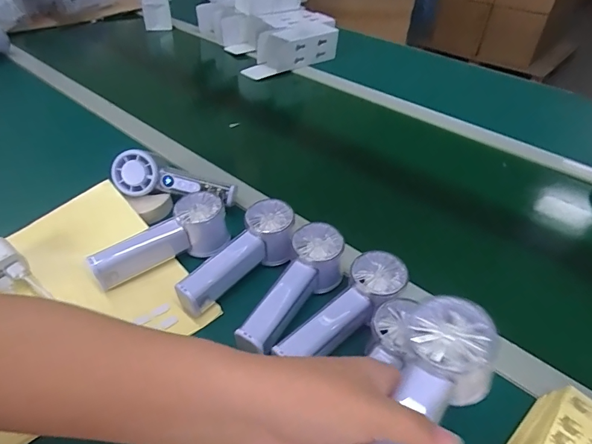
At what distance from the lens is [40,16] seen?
1.161 m

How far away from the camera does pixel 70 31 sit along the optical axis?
46.08 inches

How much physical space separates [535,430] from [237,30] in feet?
3.420

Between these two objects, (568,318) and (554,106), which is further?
(554,106)

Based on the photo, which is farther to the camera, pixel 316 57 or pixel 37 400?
pixel 316 57

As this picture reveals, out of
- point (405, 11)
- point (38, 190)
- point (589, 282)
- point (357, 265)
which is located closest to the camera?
point (357, 265)

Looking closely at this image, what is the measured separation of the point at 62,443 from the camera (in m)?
0.322

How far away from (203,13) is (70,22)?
43.1 cm

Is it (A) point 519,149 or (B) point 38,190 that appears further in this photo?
(B) point 38,190

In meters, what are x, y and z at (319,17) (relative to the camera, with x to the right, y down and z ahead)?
(0.061, -0.524, 1.043)

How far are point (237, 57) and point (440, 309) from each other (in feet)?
3.129

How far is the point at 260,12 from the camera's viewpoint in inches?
42.79

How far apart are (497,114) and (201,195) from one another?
2.694ft

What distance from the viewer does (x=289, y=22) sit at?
96.6 centimetres

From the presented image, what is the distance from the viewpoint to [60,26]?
45.29 inches

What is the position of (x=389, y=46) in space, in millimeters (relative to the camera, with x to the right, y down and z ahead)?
(232, -436, 1011)

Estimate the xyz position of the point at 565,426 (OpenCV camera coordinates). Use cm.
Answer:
(20.8, 15.7, 31.3)

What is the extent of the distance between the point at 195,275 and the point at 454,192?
1.729 ft

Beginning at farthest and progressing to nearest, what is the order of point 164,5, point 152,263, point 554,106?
point 164,5 > point 554,106 > point 152,263

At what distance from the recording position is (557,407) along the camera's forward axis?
32.4 centimetres

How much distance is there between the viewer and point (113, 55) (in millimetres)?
1243

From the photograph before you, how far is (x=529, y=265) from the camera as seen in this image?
693 mm

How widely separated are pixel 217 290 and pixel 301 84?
2.386ft
